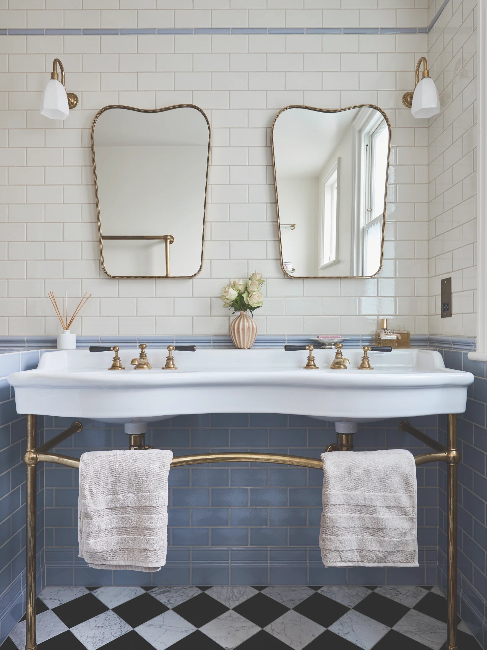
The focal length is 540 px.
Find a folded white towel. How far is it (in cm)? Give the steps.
Pixel: (123, 509)
Edge pixels: (122, 567), (125, 452)
Size in pixels = sqrt((125 - 122)**2 + (567 - 452)**2) = 115 px
True size ~ 34.5 cm
Depth = focal length * true size / size in pixels = 540 * 34.5 / 115 = 162.0 cm
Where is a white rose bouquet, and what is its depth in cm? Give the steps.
Pixel: (244, 294)
Edge pixels: (223, 303), (264, 281)
Size in pixels = sqrt((264 - 223)**2 + (303 - 281)**2) = 47 px
True size ~ 18.4 cm
Depth = focal length * true size / size in pixels = 540 * 18.4 / 47 = 211.4 cm
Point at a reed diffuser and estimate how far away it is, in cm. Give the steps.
Pixel: (66, 322)
Edge pixels: (66, 349), (67, 292)
Size in pixels = sqrt((67 - 66)**2 + (349 - 292)**2) = 57 px
True size ~ 22.6 cm
Depth = focal length * true size / size in pixels = 540 * 22.6 / 57 = 214.1 cm
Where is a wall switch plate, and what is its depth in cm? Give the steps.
Pixel: (446, 297)
Edge pixels: (446, 277), (446, 318)
Size in pixels = 318 - 277 = 41 px
True size ~ 15.3 cm
Depth = focal length * true size / size in pixels = 540 * 15.3 / 41 = 201.5 cm
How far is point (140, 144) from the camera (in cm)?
217.3
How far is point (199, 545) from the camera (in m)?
2.149
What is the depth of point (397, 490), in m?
1.612
